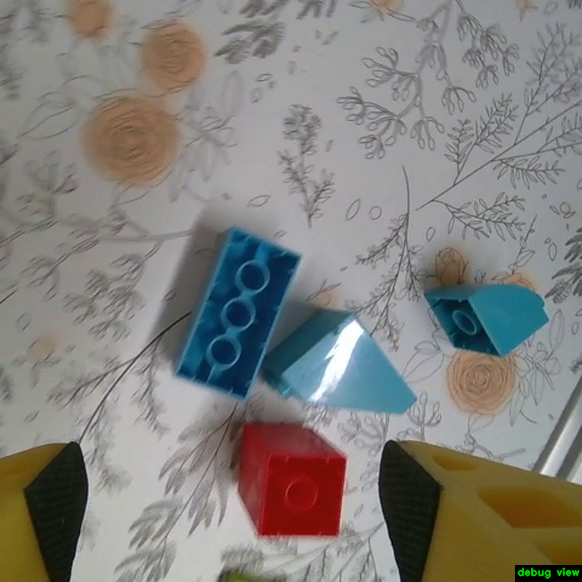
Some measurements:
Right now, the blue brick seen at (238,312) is 0.101m from the gripper tips.
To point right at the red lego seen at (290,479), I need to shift 0.023m right and 0.067m down.
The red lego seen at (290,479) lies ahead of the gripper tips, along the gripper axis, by 0.058m.
